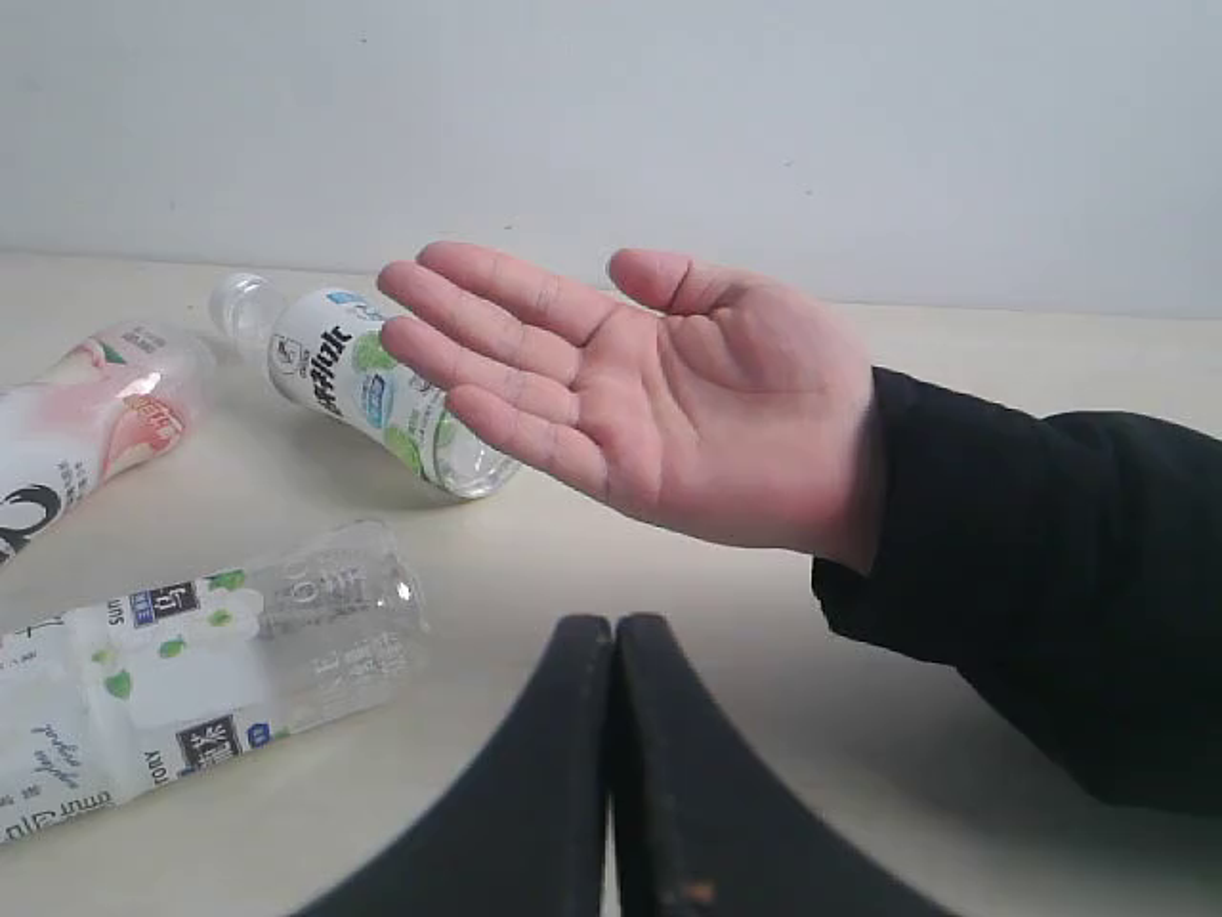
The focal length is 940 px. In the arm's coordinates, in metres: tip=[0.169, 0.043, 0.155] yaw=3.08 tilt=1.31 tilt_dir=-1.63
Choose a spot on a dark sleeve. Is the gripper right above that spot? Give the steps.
Dark sleeve: at (1041, 574)
Going straight down, the gripper lands: below the image
Offset right in the image ≈ 0.110 m
Offset up in the image ≈ 0.096 m
Image right, in the arm's axes = (cos(yaw), sin(yaw)) = (cos(3.08), sin(3.08)) = (-0.998, 0.062)
Image up, in the arm's axes = (-sin(yaw), cos(yaw)) = (-0.062, -0.998)
Move = offset right * image right + offset up * image up = 0.110 * (-0.998, 0.062) + 0.096 * (-0.062, -0.998) = (-0.116, -0.089) m
Goal = tip + move = (0.169, 0.043) + (-0.116, -0.089) = (0.053, -0.046) m
Distance to move = sqrt((-0.116)^2 + (-0.089)^2) = 0.146 m
Lined up (within 0.02 m)? 0.146 >= 0.02, so no
